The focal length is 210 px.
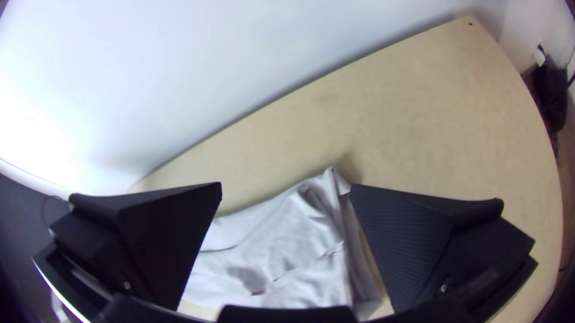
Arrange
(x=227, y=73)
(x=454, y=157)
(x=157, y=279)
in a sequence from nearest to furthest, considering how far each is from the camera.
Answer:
1. (x=157, y=279)
2. (x=454, y=157)
3. (x=227, y=73)

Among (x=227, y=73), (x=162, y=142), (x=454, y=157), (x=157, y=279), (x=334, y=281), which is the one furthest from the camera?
(x=162, y=142)

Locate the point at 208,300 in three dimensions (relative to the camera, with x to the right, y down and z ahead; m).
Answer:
(-0.161, 0.338, 0.299)

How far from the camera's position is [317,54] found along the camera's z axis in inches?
12.62

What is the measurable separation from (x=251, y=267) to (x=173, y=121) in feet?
1.064

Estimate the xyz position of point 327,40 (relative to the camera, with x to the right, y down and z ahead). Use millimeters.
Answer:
(65, -152, 295)

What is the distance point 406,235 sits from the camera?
0.187 feet

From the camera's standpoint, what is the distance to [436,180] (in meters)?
0.189

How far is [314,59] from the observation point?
32.8cm

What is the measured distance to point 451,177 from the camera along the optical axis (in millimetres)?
179

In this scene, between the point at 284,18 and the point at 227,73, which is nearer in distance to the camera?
the point at 284,18

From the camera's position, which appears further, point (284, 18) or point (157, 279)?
point (284, 18)

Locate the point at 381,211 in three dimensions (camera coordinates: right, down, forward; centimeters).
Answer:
(3.9, 3.1, 7.5)

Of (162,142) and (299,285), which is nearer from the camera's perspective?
(299,285)

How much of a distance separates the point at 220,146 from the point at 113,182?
62.1cm

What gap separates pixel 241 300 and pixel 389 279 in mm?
328

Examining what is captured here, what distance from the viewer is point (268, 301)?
0.803ft

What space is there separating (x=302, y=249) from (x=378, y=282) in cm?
10.8

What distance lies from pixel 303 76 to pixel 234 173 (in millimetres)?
215

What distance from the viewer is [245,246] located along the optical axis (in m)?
0.272

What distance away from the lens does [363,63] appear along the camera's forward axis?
11.17 inches

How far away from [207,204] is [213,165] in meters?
0.328

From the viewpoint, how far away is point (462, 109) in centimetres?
18.7
